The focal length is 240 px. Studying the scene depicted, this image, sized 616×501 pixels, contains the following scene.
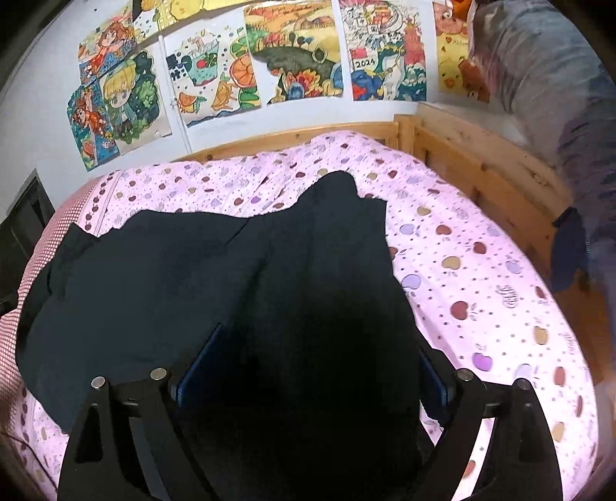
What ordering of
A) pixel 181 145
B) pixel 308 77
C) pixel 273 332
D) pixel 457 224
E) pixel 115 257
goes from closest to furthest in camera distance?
pixel 273 332, pixel 115 257, pixel 457 224, pixel 308 77, pixel 181 145

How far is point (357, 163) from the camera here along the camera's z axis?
39.1 cm

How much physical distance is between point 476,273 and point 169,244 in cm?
28.1

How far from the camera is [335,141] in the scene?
0.480 m

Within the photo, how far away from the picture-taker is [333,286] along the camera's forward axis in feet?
0.465

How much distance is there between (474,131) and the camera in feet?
1.208

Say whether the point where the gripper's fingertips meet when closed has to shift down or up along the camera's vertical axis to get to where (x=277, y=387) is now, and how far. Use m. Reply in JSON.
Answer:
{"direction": "down", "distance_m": 0.032}

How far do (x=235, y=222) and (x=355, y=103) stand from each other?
633 mm

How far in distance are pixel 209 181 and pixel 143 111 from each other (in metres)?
0.488

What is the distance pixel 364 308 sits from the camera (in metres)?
0.127

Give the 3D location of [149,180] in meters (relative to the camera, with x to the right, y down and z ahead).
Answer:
(-0.378, -0.187, 0.448)

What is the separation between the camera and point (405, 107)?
0.610 meters

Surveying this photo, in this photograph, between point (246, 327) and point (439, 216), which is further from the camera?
point (439, 216)

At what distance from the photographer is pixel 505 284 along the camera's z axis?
168mm

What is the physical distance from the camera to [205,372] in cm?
8.6

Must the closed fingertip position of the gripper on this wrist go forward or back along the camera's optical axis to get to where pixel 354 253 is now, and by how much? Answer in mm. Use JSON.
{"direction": "forward", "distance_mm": 29}

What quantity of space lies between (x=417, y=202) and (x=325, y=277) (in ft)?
0.697

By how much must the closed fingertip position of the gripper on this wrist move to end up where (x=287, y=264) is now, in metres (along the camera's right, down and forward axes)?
(-0.017, -0.033, 0.040)

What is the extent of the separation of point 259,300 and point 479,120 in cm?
63.7

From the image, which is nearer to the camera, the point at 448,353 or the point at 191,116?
the point at 448,353

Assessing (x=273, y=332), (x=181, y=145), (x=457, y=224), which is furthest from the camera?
(x=181, y=145)

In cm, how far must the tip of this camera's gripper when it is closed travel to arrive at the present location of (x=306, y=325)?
0.5

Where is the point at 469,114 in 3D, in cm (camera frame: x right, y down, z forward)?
(45.1, -41.1, 46.1)

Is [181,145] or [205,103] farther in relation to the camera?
[181,145]

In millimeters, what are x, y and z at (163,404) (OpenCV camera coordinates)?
(-46, 45, 54)

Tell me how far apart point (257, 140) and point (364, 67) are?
400 millimetres

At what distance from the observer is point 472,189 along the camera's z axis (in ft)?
1.329
